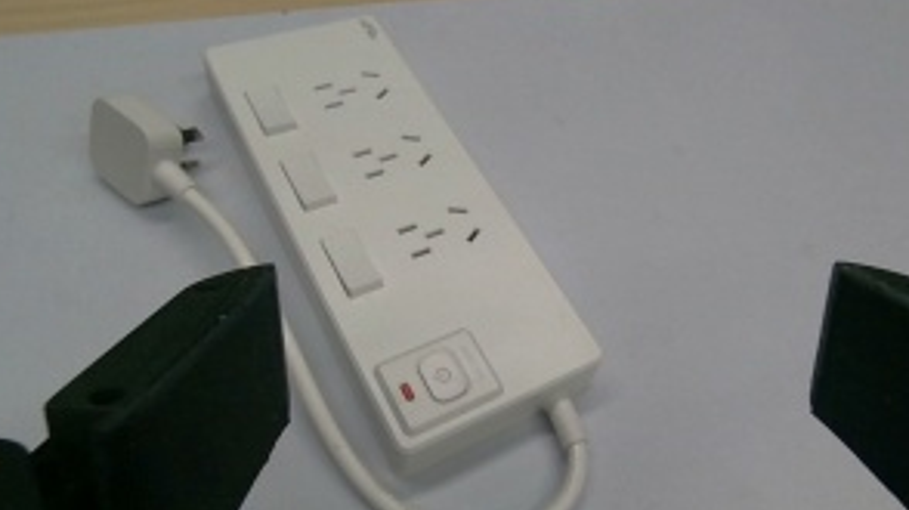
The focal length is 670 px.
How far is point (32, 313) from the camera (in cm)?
24.9
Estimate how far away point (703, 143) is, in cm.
35.9
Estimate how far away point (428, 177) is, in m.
0.283
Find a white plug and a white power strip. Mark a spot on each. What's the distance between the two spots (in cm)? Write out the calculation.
White plug: at (140, 140), depth ≈ 25.9 cm
White power strip: at (468, 341), depth ≈ 24.4 cm
Gap in the image plane ≈ 15.0 cm
Depth gap = 25.9 - 24.4 = 1.5 cm
Straight-line distance = sqrt(gap in the image plane^2 + depth gap^2) = sqrt(15.0^2 + 1.5^2) = 15.1 cm
